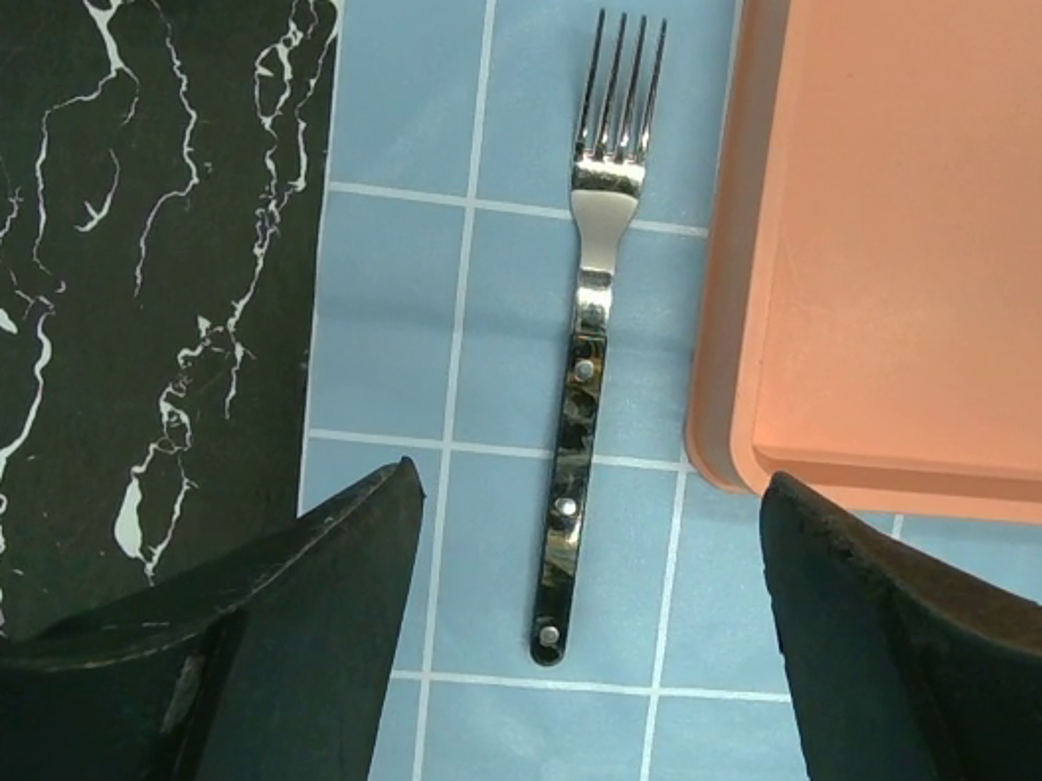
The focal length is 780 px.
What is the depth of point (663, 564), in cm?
27.3
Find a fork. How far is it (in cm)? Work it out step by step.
Pixel: (606, 180)
Edges: (531, 651), (618, 102)
Size in the image = √((618 - 531)² + (651 - 102)²) = 556 px
Real size ≈ 18.7 cm
Depth = focal length · real size / size in the image = 780 · 18.7 / 556 = 26.2 cm
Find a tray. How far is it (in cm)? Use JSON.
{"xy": [971, 313], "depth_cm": 26.2}
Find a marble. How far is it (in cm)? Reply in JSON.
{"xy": [159, 46], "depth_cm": 24.1}
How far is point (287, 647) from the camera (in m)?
0.090
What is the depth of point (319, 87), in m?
0.247
